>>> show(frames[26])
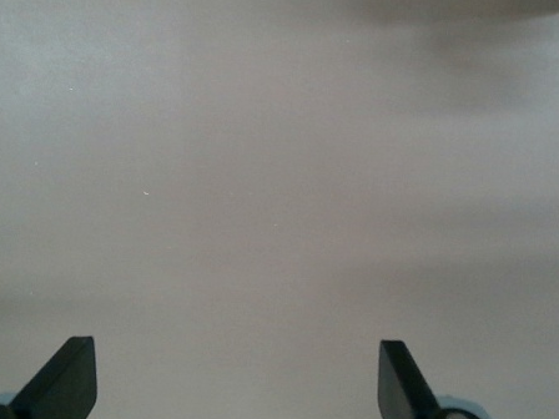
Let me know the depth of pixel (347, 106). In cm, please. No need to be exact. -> 54 cm
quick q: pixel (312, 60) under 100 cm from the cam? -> Yes
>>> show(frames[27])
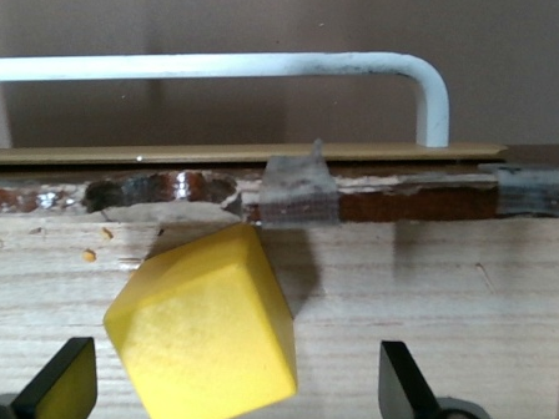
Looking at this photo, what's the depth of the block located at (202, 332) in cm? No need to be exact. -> 16 cm
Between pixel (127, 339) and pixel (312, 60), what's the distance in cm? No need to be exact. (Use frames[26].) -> 40 cm
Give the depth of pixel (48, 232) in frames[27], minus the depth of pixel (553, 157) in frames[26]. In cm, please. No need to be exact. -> -36 cm
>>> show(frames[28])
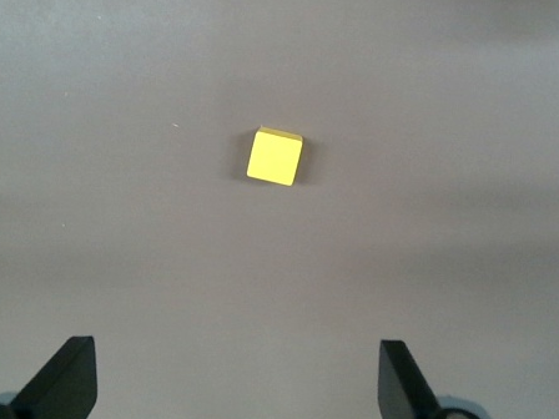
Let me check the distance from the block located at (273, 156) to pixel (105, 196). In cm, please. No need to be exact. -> 22 cm
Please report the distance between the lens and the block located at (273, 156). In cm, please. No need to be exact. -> 51 cm
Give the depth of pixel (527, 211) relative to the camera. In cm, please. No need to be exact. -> 56 cm
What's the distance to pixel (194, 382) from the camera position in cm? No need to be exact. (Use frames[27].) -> 16 cm
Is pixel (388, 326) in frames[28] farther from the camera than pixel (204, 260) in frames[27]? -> Yes
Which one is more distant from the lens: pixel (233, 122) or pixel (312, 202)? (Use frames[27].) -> Pixel (233, 122)
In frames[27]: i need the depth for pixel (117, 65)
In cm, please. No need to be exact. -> 15 cm
